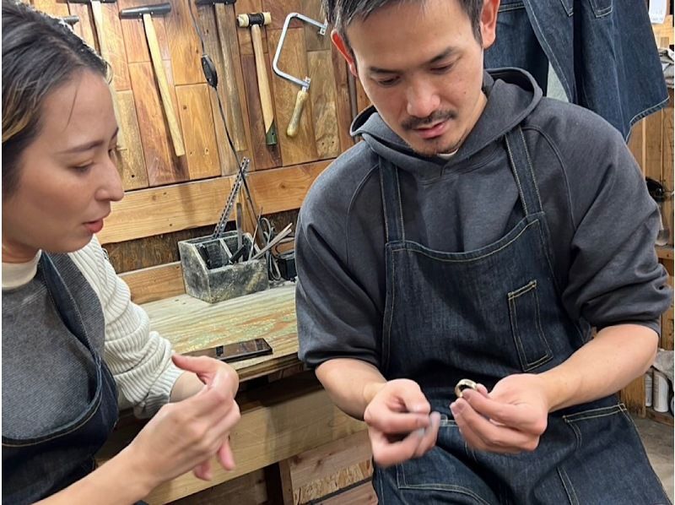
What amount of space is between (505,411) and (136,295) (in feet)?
4.44

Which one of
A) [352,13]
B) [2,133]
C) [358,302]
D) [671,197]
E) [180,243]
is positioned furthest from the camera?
[671,197]

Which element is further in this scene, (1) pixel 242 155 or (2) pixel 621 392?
(2) pixel 621 392

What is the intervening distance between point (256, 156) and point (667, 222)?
61.9 inches

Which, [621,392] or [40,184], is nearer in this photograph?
[40,184]

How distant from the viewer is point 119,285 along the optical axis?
1.23m

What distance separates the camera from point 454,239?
3.71ft

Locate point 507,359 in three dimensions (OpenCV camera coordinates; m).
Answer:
(0.30, 0.19, 1.14)

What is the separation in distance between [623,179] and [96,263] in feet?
3.02

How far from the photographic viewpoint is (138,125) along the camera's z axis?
1.89m

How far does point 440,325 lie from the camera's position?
114cm

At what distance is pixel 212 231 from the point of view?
206cm

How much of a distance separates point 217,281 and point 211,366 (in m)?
0.84

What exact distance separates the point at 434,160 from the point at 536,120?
18cm

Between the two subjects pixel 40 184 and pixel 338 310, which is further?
pixel 338 310

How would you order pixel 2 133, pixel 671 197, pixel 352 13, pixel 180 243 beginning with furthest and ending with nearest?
pixel 671 197 → pixel 180 243 → pixel 352 13 → pixel 2 133

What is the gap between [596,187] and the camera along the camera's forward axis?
1085 millimetres

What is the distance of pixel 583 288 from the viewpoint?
1.11 m

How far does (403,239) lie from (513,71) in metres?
0.38

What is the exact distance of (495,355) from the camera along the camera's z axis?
1.14 metres

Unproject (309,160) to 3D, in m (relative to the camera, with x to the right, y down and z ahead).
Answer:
(-0.09, -0.30, 2.17)

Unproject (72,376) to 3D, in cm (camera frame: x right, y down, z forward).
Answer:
(-43, 20, 106)

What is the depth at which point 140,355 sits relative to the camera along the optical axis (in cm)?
124
